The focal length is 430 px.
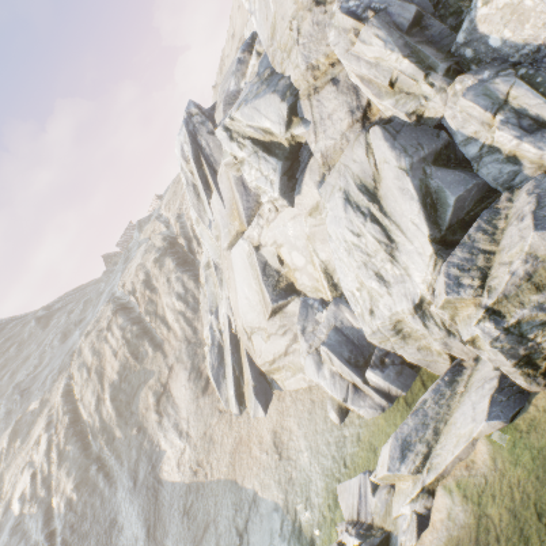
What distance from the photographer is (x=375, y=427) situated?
46.7 ft

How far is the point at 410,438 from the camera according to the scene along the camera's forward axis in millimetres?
11603

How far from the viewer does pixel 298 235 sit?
57.0ft

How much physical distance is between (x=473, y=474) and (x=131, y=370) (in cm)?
2911

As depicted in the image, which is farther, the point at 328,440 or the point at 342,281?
the point at 328,440

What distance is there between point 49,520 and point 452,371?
101 ft

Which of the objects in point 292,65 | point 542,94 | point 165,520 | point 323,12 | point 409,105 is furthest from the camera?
point 165,520

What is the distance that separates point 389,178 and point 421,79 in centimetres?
259

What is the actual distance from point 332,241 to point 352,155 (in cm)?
282

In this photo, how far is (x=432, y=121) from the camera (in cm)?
1140

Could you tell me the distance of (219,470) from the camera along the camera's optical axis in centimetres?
2198

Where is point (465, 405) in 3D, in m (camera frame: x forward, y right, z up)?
(10.54, 4.28, -2.89)

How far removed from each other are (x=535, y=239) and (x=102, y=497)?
2974 cm

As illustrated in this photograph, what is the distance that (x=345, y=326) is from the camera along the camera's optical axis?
15.4 meters

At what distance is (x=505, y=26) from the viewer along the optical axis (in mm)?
9460

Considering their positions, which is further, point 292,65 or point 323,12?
point 292,65

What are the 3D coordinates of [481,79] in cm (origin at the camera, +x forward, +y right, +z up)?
(973, 469, 441)

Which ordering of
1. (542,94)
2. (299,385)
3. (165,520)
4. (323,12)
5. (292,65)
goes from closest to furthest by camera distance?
(542,94) < (323,12) < (292,65) < (299,385) < (165,520)

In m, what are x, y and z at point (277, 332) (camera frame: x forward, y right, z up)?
(19.75, 0.14, -2.50)

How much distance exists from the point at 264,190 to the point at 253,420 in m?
10.9

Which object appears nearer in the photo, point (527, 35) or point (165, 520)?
point (527, 35)

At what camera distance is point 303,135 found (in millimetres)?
15481

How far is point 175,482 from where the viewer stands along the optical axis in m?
24.7
